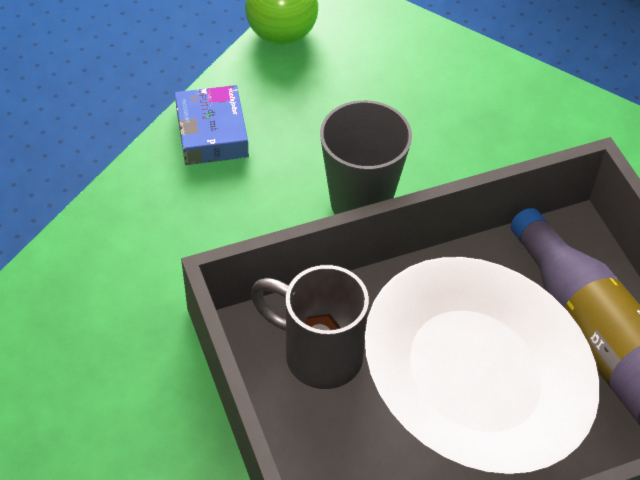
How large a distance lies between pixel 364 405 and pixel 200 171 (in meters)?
0.293

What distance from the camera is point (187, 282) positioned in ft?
3.216

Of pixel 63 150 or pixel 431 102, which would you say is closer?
pixel 431 102

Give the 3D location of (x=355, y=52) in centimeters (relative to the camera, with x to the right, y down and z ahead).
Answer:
(3.7, -19.4, 123.3)

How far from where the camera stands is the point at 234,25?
2.179 metres

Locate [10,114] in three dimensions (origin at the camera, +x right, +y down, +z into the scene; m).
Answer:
(-0.529, -0.214, 2.035)

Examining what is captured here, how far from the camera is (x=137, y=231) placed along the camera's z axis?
3.566 ft

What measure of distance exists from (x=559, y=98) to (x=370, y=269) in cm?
29.2

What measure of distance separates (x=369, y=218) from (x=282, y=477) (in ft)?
0.750

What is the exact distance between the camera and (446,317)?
3.145 ft

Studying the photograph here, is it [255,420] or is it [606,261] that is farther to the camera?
[606,261]

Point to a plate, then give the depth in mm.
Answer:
[482, 365], 940 mm

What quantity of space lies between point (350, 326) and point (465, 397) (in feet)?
0.341

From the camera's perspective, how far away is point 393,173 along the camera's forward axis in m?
1.033

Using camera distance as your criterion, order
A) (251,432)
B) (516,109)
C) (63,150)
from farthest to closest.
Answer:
1. (63,150)
2. (516,109)
3. (251,432)

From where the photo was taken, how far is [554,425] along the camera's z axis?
914 mm

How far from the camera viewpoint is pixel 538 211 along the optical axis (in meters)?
1.075

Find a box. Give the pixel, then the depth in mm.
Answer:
(211, 125), 1133 mm

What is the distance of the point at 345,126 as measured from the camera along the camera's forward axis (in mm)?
1071
